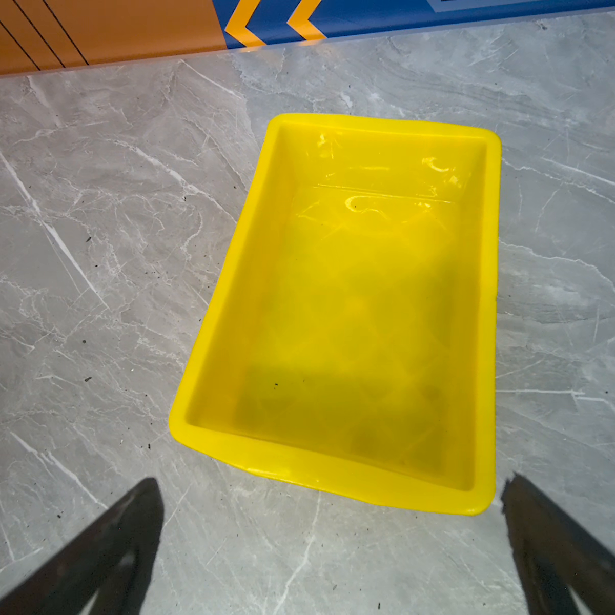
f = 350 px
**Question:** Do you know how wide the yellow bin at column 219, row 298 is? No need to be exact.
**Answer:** 177 millimeters.

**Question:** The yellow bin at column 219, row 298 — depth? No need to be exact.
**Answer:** 225 millimeters.

